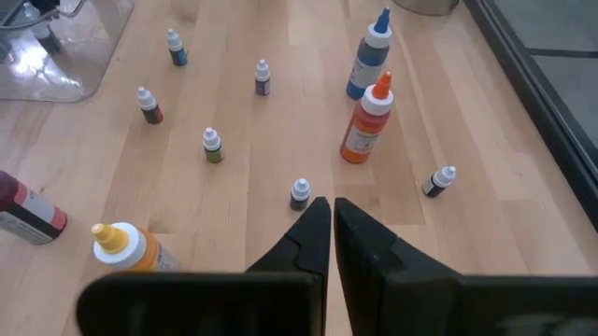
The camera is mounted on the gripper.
If the tiny dark food coloring bottle @ (x=436, y=183) slid sideways at a constant speed, which way, right or left, would get it out of the photo later?
[1] left
[2] right
[1]
If this photo were turned upside down, would the small dark bottle @ (x=148, y=103) show up to the right or left of the small white-capped bottle @ (x=263, y=69)?
[1] left
[2] right
[2]
Which horizontal direction in the image must a gripper holding the tiny dark food coloring bottle @ (x=436, y=183) go to deliver it to the small dark bottle @ (x=148, y=103), right or left?
[1] left
[2] right
[1]
After mirroring the image top-to-bottom, on which side of the gripper, right or left, would the tiny white-capped bottle @ (x=175, y=43) sit?
[1] left
[2] right
[1]
